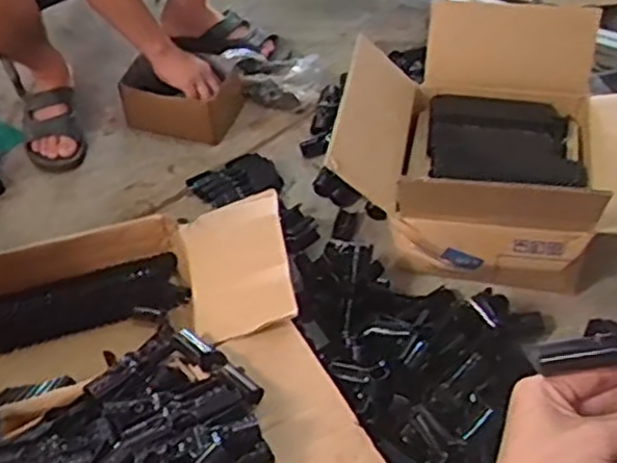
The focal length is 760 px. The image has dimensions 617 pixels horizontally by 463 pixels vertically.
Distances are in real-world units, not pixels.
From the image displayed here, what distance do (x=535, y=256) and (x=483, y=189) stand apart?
18.0 cm

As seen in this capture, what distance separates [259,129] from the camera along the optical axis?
140.5cm

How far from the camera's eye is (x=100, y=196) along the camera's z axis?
4.366 ft

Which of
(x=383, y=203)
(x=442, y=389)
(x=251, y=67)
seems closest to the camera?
(x=442, y=389)

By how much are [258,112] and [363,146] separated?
1.323 feet

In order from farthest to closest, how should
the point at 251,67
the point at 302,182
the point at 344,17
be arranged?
the point at 344,17, the point at 251,67, the point at 302,182

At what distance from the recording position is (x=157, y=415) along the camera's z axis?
84.2cm

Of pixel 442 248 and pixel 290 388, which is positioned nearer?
pixel 290 388

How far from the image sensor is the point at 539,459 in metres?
0.45

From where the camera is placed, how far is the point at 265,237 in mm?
1029

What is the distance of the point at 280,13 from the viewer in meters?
1.70

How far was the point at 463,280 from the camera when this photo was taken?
1149mm

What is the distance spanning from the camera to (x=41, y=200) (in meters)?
1.33

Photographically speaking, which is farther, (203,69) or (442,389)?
(203,69)

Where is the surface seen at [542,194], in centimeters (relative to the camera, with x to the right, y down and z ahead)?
(29.6, -4.7, 96.2)

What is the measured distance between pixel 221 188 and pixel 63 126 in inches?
12.59

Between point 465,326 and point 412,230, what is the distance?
15.9 cm

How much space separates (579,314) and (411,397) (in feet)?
1.24

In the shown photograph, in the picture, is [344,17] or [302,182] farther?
[344,17]

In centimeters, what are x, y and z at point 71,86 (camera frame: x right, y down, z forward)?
(-45.0, -27.4, 142.1)

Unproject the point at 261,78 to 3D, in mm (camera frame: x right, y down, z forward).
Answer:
(-90, -293, 1445)

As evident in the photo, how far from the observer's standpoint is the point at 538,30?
1312mm

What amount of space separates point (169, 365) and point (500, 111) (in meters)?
0.73
